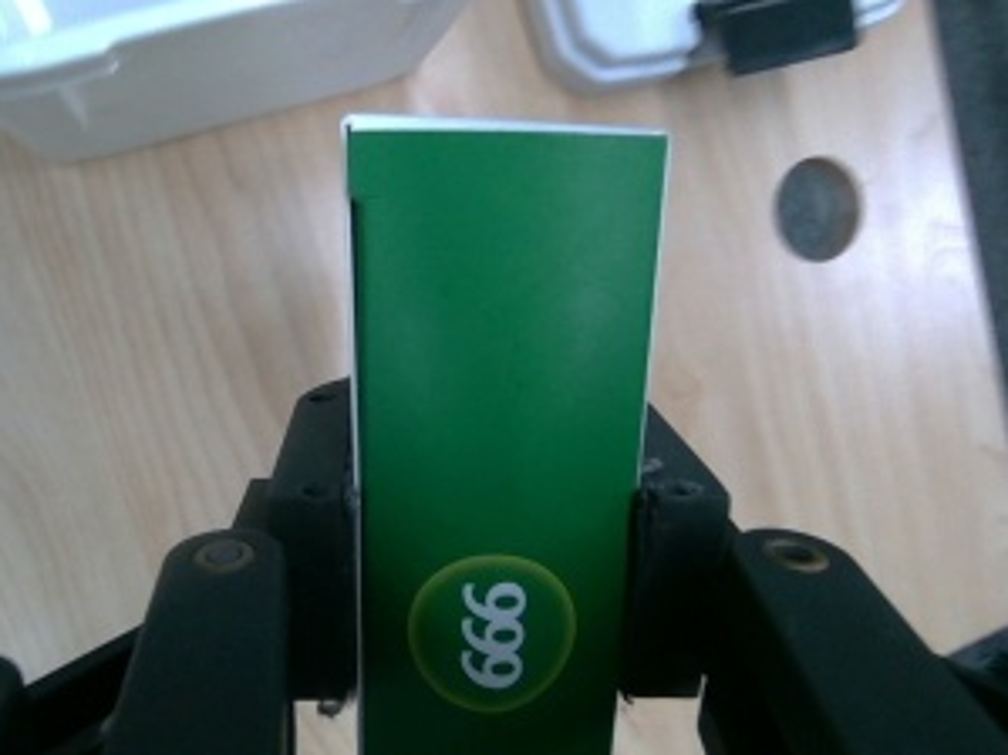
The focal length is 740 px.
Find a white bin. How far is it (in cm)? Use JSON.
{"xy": [96, 72], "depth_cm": 16.3}
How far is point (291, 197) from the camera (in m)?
0.294
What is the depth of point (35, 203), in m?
0.274
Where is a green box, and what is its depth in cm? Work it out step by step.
Location: (504, 207)
Opposite edges: (355, 461), (638, 461)
Size in the image = 638 − 355 = 283 px
Physical size ≈ 3.0 cm
Depth = focal length × physical size / size in the image = 740 × 3.0 / 283 = 7.8 cm
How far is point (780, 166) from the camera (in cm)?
34.1
